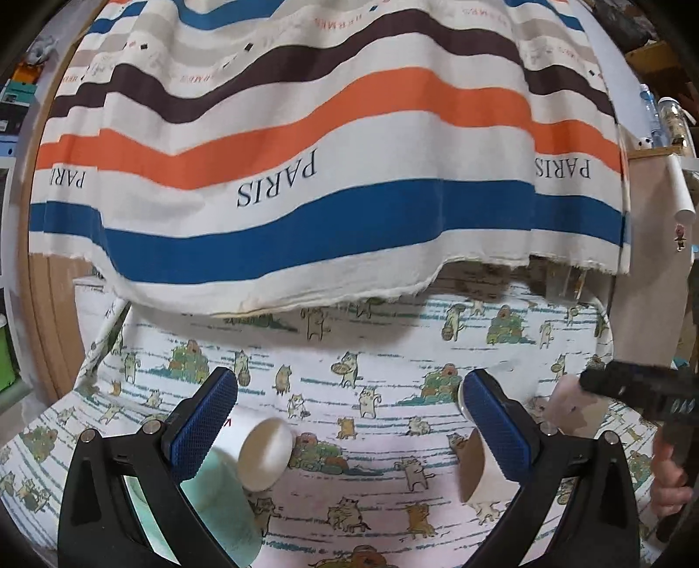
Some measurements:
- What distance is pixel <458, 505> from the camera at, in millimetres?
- That's 180 millimetres.
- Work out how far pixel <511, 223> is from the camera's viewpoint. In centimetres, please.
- Somewhere near 28.5 centimetres.
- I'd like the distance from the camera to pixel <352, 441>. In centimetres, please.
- About 28.1 centimetres.
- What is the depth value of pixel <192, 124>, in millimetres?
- I'd say 301 millimetres.
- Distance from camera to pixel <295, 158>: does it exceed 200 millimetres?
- Yes
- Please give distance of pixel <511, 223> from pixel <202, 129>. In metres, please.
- The distance is about 0.441 metres.
